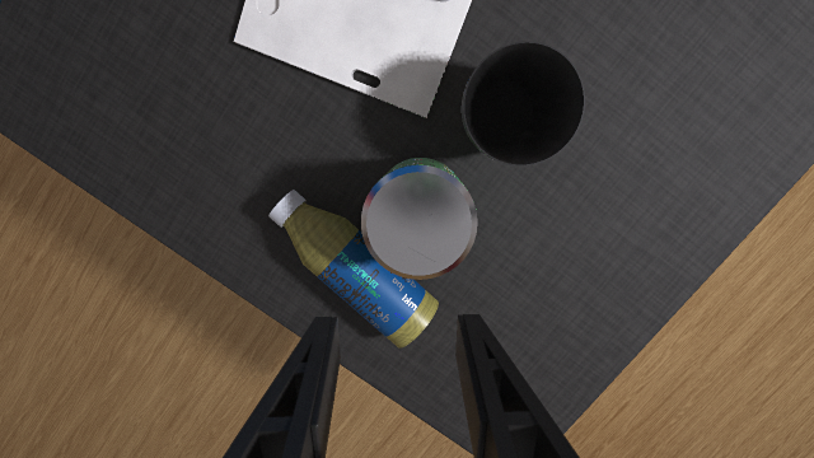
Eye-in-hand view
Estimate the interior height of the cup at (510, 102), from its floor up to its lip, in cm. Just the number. 8.5
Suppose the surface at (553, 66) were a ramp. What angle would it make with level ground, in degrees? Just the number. 86
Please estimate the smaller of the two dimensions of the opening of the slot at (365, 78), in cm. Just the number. 0.9
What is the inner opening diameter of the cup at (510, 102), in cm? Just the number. 7.5
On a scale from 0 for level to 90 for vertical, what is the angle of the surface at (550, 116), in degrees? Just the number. 79
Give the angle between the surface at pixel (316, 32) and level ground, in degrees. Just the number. 0
